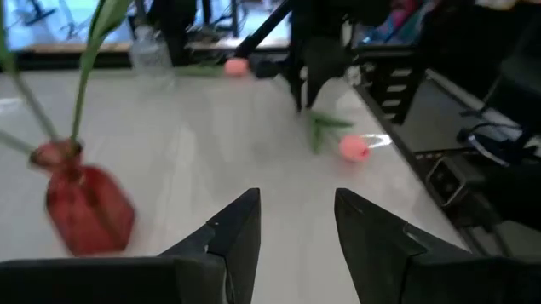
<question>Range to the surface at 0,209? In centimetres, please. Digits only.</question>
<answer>31.1</answer>
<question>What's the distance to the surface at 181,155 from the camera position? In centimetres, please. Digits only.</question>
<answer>38.7</answer>
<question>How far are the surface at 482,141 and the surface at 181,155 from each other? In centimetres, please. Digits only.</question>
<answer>181.9</answer>
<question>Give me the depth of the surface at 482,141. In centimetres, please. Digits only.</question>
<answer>158.7</answer>
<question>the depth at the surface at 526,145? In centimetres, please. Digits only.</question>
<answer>153.5</answer>
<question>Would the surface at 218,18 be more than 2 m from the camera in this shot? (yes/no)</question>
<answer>Yes</answer>
